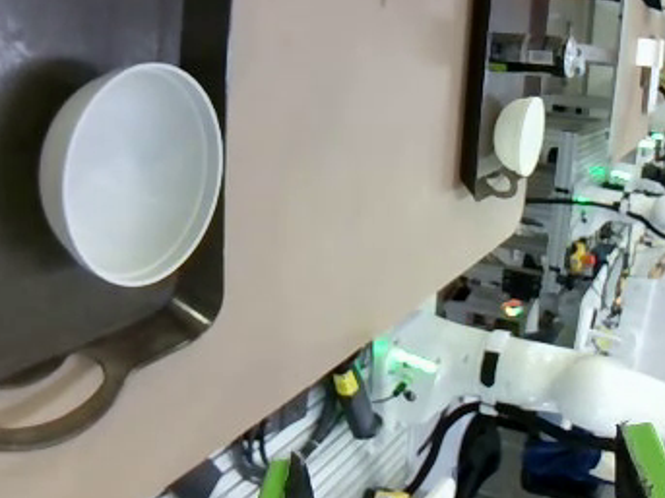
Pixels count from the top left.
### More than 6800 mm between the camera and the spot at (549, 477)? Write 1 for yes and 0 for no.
0

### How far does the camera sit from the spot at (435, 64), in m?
About 0.76 m.

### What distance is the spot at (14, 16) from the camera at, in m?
About 0.31 m.

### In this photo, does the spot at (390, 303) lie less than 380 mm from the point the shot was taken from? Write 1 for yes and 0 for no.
0

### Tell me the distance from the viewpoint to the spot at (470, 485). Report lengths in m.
About 2.63 m.

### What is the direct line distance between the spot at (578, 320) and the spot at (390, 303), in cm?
About 204 cm.

